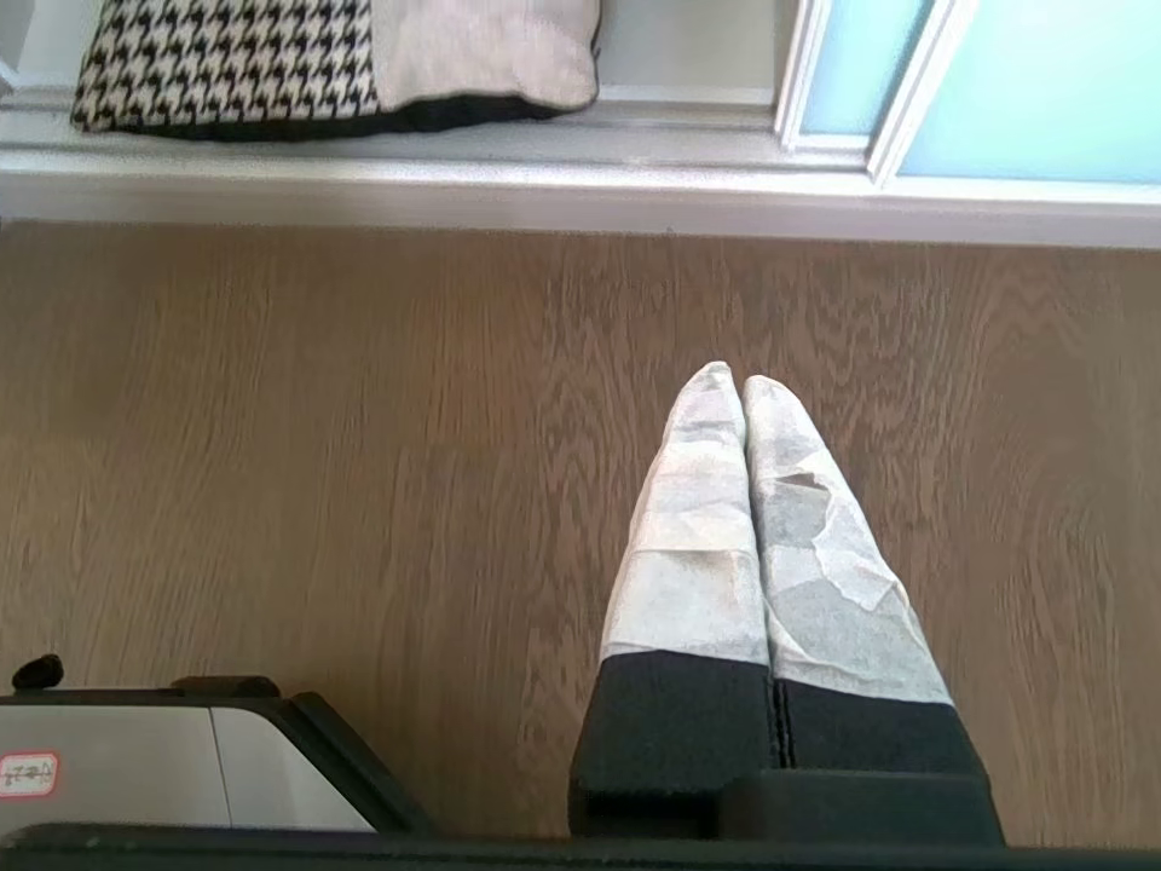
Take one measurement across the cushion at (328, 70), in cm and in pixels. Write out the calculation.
Real span ≈ 40.5 cm
Endpoints: (79, 70), (598, 70)
Apparent span = 598 - 79 = 519 px
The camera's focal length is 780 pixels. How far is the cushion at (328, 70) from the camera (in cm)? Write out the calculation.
Distance = focal length × real span / apparent span = 780 × 40.5 / 519 = 60.9 cm
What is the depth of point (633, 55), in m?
0.725
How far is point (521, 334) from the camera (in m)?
0.741
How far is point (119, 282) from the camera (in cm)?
75.0
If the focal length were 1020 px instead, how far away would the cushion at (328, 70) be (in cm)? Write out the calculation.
Distance = focal length × real span / apparent span = 1020 × 40.5 / 519 = 79.6 cm
